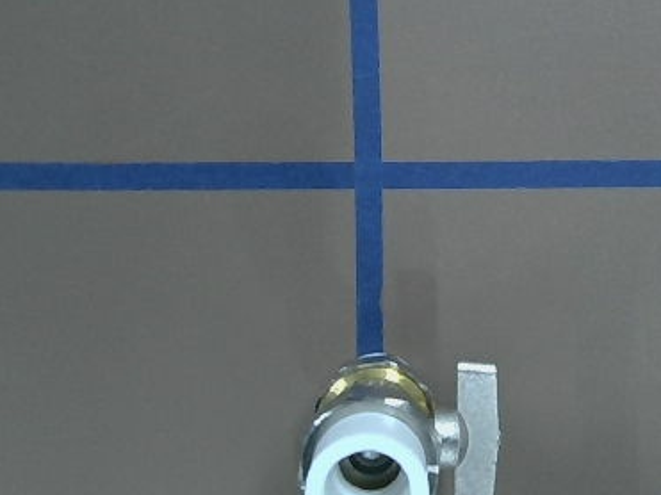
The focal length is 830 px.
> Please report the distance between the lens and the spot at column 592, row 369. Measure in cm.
Around 29.9 cm.
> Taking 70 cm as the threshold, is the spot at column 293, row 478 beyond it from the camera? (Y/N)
N
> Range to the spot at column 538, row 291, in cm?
29.9 cm or so.
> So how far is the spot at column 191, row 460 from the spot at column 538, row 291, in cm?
Straight line: 14.5 cm.
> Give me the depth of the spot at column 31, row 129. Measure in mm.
Maybe 314 mm.
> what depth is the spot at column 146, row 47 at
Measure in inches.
I'd say 12.1 in.
